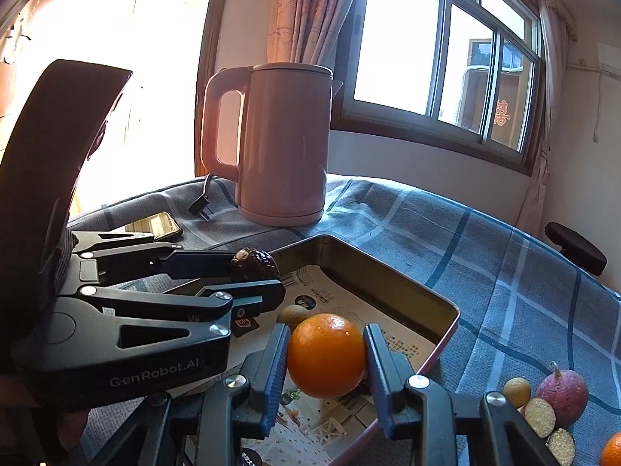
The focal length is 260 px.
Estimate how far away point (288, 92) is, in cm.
28.2
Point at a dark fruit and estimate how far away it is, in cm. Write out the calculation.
Position in the image: (254, 263)
Endpoints: (229, 266), (276, 262)
Size in the image = sqrt((276 - 229)^2 + (266 - 262)^2) = 47 px
Physical size: about 3.0 cm
Distance from the camera = focal length * physical size / size in the image = 260 * 3.0 / 47 = 16.6 cm
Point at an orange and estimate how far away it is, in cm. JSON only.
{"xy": [327, 361], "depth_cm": 10.0}
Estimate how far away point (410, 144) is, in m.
1.184
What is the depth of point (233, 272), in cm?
15.9
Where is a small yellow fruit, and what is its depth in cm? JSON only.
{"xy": [517, 391], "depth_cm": 14.4}
